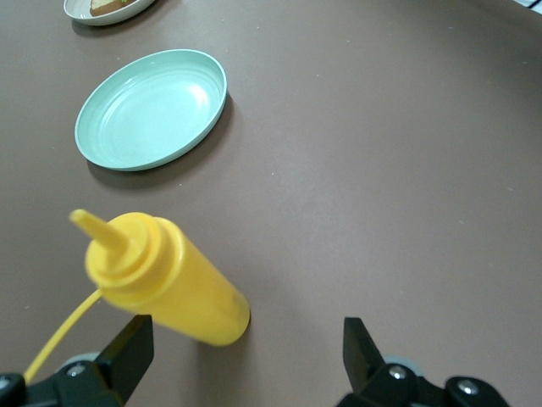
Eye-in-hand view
distance camera to the yellow squeeze bottle at column 165, row 285 (mm): 151
distance from camera to the mint-green plate at column 152, row 107 (mm): 425
depth reading for the spot at pixel column 526, row 345 (mm): 223
